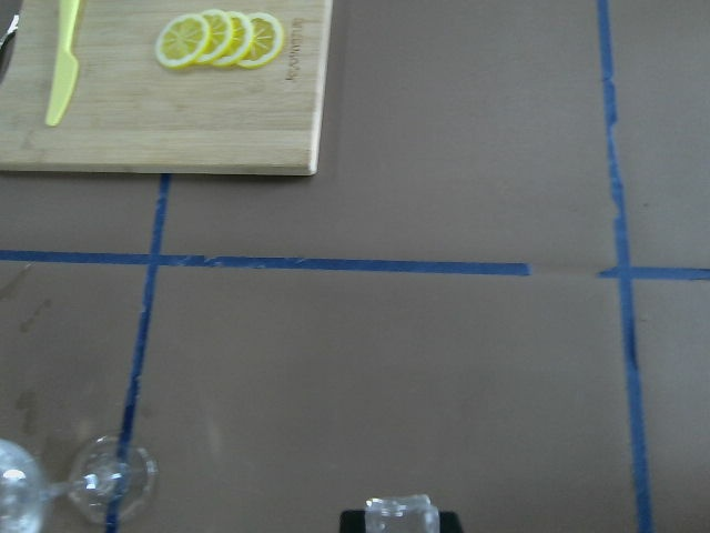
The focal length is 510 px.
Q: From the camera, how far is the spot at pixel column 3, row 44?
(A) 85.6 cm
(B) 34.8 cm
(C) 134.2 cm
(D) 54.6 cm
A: D
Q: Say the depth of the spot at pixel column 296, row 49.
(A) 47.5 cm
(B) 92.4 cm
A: A
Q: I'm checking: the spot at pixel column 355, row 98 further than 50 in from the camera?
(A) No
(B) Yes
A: A
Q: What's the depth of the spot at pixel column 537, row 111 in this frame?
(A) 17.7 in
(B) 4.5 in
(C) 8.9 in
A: A
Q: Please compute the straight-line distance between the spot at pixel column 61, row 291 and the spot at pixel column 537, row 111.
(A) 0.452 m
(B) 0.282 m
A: A
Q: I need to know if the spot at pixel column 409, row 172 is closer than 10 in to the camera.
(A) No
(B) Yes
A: A
